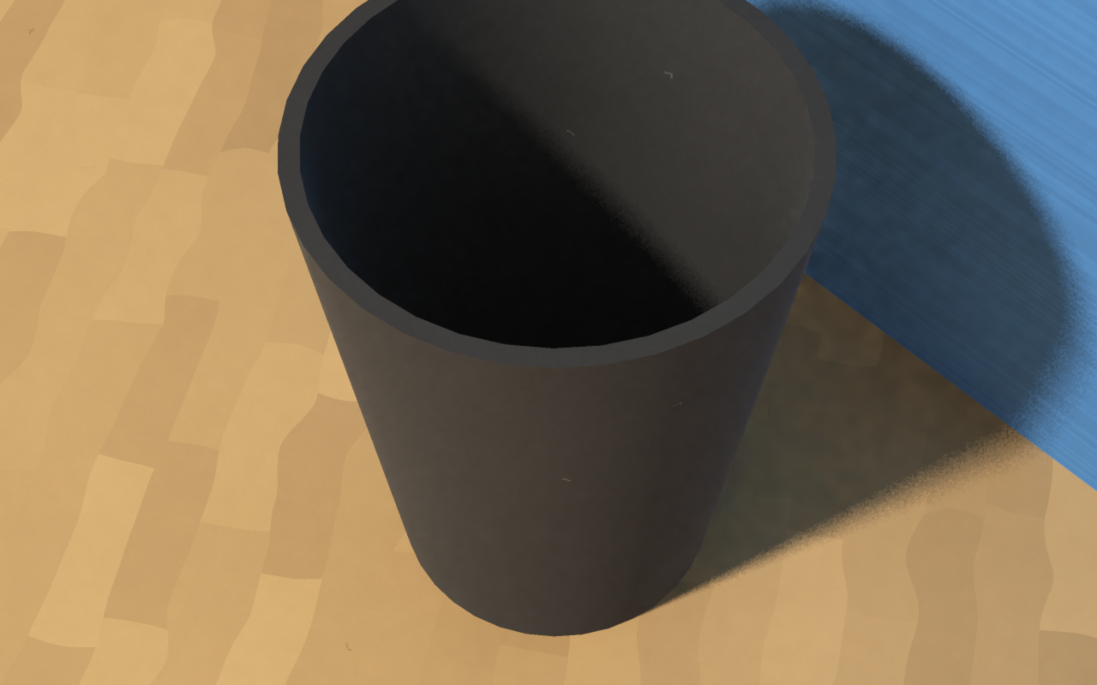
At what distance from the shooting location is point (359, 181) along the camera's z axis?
0.30 metres

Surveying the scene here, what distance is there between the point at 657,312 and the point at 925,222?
0.159ft

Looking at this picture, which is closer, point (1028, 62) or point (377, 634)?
point (1028, 62)

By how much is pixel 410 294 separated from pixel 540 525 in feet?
0.17

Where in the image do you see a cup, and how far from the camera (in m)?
[556,243], 0.338 m

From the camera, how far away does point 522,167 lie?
1.064 ft

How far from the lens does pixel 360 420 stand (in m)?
0.36

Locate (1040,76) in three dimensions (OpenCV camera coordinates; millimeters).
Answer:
(74, -40, 300)

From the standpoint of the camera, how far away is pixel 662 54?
30.3 centimetres

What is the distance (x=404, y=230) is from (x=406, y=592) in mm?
65

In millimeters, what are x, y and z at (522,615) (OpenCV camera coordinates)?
(-4, 45, 329)

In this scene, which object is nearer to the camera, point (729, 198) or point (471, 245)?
point (729, 198)

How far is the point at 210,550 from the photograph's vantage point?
34.6cm

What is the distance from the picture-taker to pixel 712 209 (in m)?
0.32

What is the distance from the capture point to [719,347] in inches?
10.27

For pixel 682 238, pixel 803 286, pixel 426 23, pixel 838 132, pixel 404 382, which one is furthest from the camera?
pixel 803 286

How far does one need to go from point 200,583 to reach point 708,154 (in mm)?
115

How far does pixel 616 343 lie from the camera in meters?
0.25
